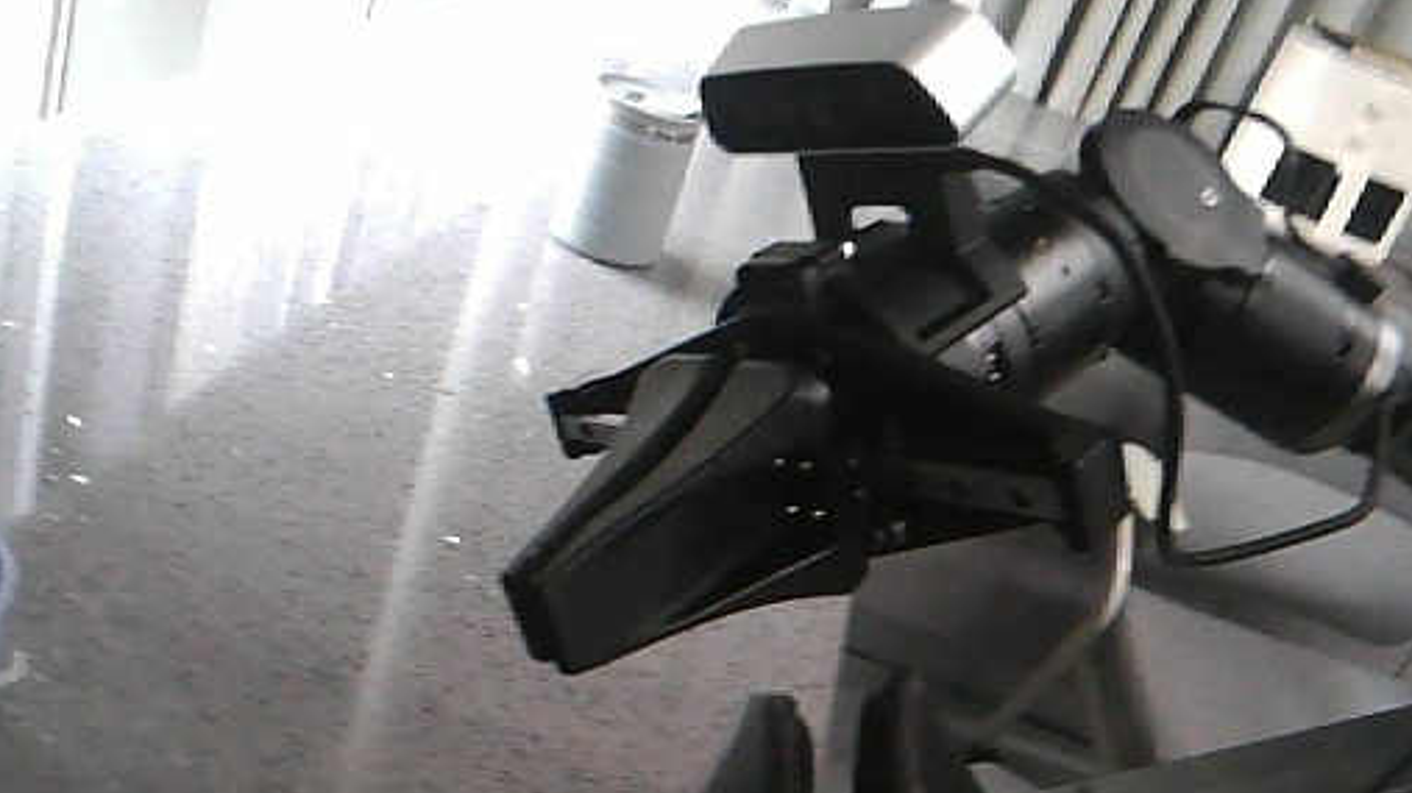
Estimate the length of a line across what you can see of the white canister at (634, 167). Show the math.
Actual size ≈ 7.8 cm
Opposite edges: (582, 151), (683, 183)
Size in pixels = √((683 - 582)² + (183 - 151)²) = 106 px
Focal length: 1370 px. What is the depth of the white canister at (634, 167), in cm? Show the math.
Depth = focal length × actual size / size in pixels = 1370 × 7.8 / 106 = 100.8 cm
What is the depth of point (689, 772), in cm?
60.6
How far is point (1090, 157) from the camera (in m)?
0.424
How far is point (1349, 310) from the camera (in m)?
0.459
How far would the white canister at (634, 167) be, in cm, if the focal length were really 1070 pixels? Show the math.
Depth = focal length × actual size / size in pixels = 1070 × 7.8 / 106 = 78.7 cm
